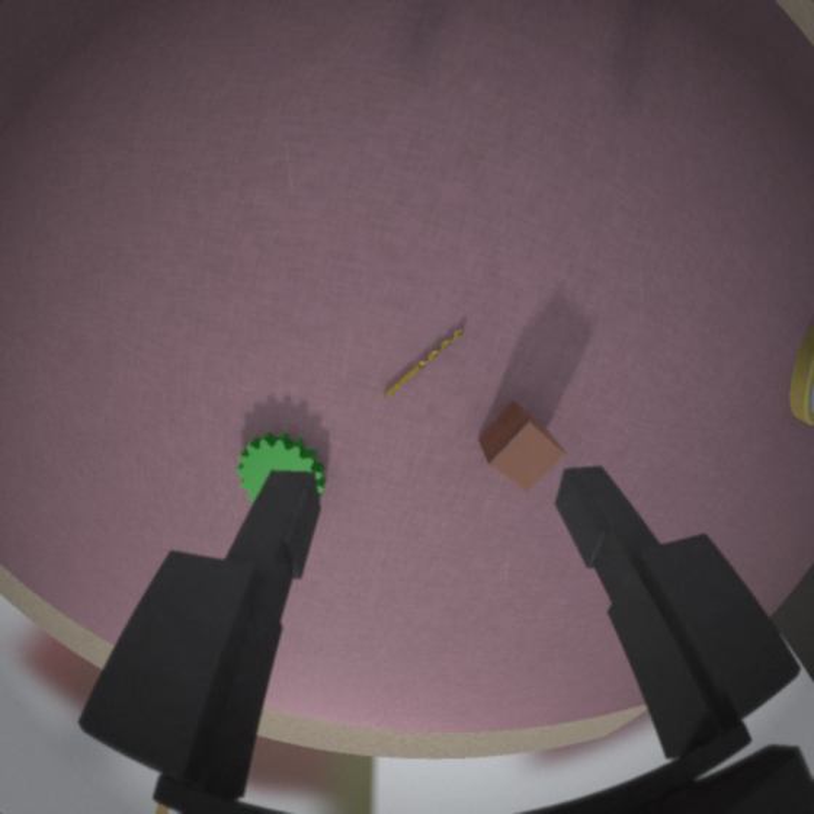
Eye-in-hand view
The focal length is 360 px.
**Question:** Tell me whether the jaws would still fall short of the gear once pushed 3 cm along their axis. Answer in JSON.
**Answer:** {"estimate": true}

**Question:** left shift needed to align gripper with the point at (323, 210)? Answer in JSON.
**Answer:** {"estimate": true}

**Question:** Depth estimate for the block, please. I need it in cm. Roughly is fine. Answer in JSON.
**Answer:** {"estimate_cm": 15}

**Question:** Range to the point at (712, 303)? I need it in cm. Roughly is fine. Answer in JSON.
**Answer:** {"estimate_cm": 15}

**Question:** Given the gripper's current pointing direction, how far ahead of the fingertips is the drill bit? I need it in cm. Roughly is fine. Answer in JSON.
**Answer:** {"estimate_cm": 7}

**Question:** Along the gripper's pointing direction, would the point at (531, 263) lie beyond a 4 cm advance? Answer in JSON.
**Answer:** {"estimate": true}

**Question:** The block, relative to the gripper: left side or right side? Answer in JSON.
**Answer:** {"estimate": "right"}

